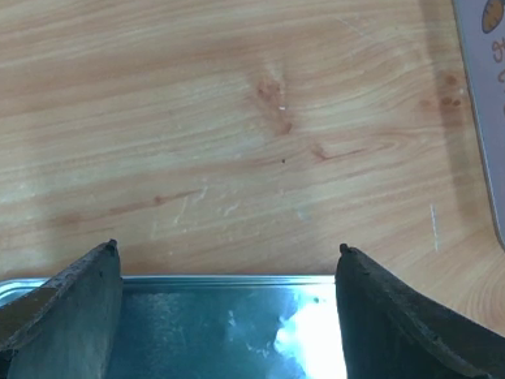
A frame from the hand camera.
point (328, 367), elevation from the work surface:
0.0 centimeters
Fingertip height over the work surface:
9.5 centimeters
